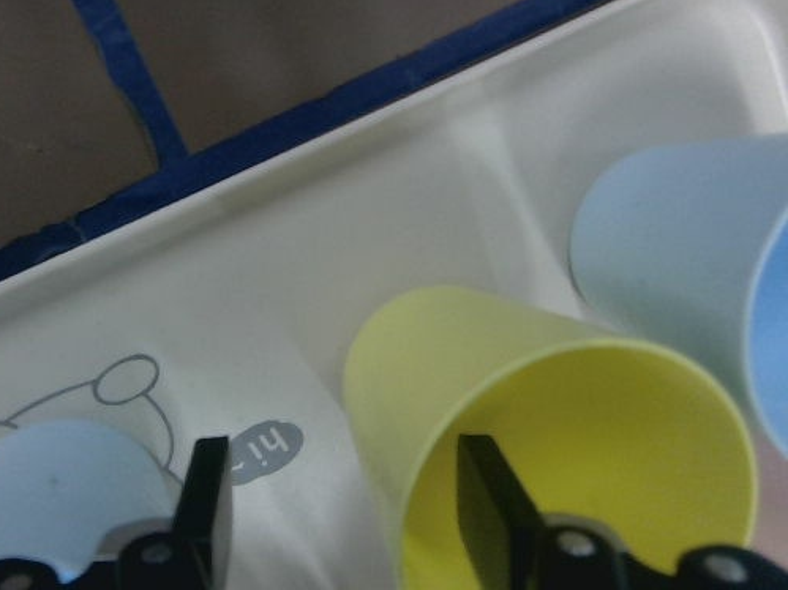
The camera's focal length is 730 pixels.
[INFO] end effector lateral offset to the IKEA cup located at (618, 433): Right by 2.6 inches
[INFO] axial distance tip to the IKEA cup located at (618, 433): 0.6 inches
